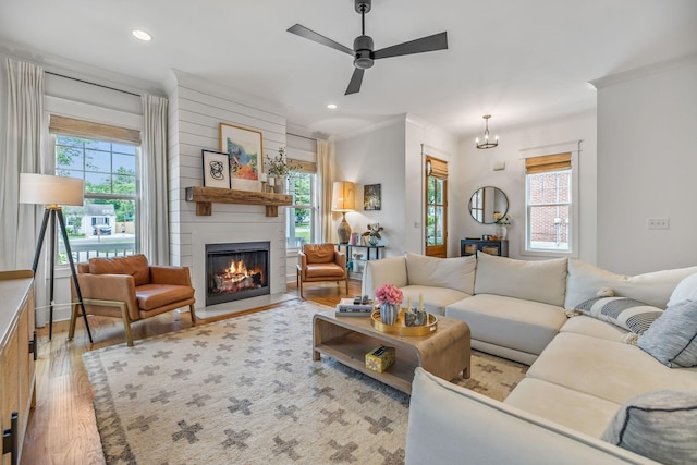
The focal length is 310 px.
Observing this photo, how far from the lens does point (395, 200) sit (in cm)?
533

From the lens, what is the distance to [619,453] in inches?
20.8

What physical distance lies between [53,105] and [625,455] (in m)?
4.92

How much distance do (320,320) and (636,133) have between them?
3999 mm

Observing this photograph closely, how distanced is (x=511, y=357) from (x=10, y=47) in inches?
213

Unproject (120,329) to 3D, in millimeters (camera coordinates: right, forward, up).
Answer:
(-2336, 3209, -992)

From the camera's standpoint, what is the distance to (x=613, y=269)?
12.0 ft

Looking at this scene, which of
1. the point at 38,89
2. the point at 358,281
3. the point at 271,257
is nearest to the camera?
the point at 38,89

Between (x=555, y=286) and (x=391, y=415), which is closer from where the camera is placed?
(x=391, y=415)

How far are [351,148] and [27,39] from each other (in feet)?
14.4

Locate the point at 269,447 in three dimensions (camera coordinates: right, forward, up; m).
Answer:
(-0.39, 1.54, -1.06)

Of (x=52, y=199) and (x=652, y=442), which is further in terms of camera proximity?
(x=52, y=199)

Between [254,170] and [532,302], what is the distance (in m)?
3.69

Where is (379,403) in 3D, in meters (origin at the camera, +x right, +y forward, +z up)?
(0.19, 1.90, -1.04)

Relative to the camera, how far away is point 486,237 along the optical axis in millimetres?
6027

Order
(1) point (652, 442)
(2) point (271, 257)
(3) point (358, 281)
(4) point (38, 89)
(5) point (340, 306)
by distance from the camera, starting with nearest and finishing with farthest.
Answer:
(1) point (652, 442), (5) point (340, 306), (4) point (38, 89), (2) point (271, 257), (3) point (358, 281)

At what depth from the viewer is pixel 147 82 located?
3.89 metres

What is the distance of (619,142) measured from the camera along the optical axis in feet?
11.8

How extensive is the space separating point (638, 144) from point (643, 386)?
132 inches

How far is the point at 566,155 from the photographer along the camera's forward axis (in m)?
5.19

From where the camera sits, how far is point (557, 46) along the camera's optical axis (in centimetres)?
311

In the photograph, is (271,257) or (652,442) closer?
(652,442)

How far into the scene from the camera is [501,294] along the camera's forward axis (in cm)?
289
